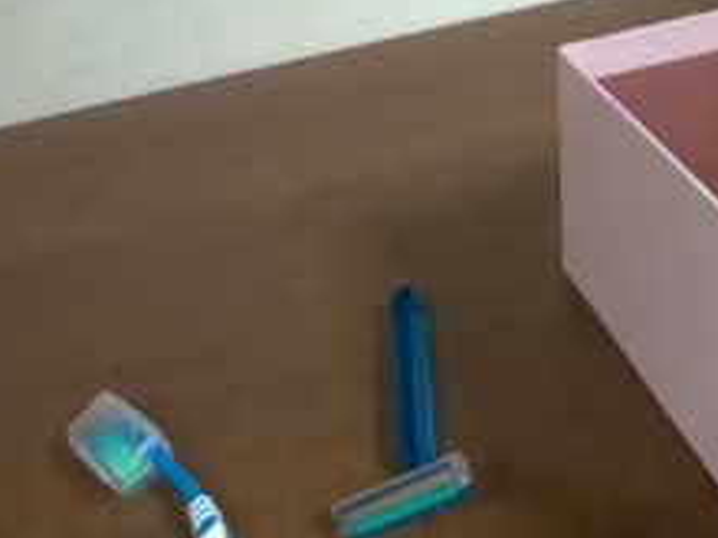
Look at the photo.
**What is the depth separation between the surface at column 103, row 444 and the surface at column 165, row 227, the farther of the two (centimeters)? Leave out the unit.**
13.2

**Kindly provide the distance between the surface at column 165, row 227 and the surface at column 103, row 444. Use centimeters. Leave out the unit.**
15.3

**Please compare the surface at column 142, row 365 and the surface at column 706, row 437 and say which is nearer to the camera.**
surface at column 706, row 437

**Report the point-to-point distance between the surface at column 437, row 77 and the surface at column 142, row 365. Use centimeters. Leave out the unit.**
25.8

